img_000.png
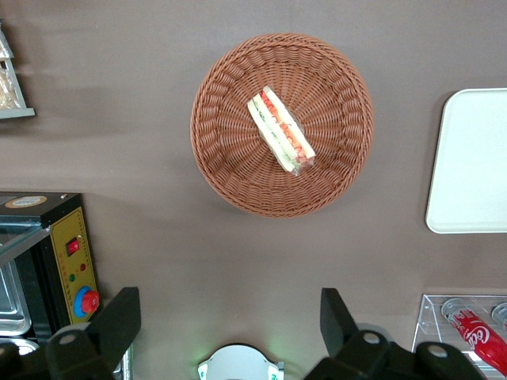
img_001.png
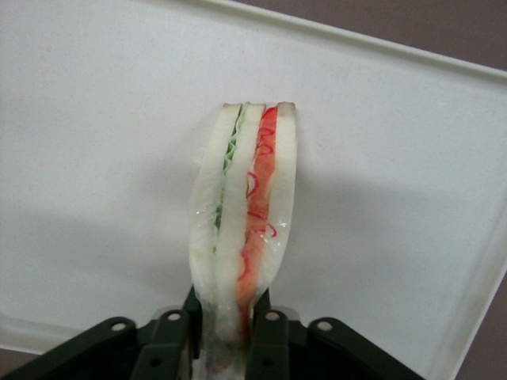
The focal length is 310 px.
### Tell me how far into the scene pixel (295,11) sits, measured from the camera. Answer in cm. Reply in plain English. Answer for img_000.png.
It's 48 centimeters away.

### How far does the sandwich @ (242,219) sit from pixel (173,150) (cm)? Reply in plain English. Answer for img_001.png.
Around 9 centimeters, point to point.

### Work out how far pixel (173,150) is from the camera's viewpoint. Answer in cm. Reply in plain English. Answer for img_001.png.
Looks like 20 centimeters.

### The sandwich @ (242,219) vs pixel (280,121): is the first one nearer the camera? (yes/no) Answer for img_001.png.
Yes.

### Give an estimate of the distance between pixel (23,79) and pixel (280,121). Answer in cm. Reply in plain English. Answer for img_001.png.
Roughly 16 centimeters in a straight line.

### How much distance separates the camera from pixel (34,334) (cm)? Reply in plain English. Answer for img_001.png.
Its depth is about 24 centimeters.

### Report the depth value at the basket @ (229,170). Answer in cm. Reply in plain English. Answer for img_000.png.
Estimated at 56 centimeters.

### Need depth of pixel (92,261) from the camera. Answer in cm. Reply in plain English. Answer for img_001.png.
22 centimeters or so.

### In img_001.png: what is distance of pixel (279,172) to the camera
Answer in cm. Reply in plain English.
Roughly 15 centimeters.

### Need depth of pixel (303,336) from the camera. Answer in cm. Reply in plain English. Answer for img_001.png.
Pixel (303,336) sits about 11 centimeters away.

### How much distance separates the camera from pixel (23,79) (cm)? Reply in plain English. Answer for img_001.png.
Roughly 19 centimeters from the viewpoint.

